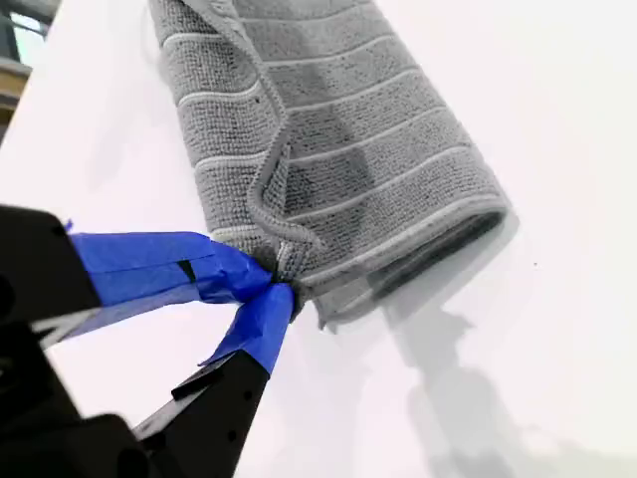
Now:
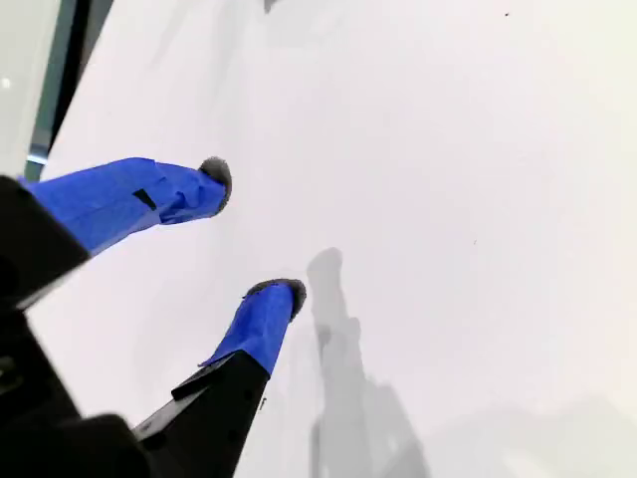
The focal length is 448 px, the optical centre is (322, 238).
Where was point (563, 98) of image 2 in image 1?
[579, 321]
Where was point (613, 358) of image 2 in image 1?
out of view
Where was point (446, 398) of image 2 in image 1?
out of view
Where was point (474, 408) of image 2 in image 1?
out of view
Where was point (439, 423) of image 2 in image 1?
out of view
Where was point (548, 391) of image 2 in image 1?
out of view
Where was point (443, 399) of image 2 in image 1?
out of view
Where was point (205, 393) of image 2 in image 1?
on the gripper
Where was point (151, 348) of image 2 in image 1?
out of view
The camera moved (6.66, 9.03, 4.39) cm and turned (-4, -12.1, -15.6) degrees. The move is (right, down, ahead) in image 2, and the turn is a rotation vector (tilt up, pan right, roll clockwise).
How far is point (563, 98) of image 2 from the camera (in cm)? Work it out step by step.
Same point in image 1: (579, 321)
Lens distortion: small
With the camera's turn undone = (579, 321) rotated by (4, 12.1, 15.6) degrees = (682, 388)
Shift in y = 388 − 98 = 290 px
Pixels from centre = 388 − 238 = 150 px
Depth = (focal length × move down − pixels from centre × move ahead) / shift = (448 × 9.03 − 150 × 4.39) / 290 = (4045.44 − 658.5) / 290 = 3386.94 / 290 = 11.7 cm
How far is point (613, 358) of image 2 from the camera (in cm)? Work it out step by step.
Same point in image 1: out of view, so can't triangulate
Depth by eye ≈ 10.1 cm
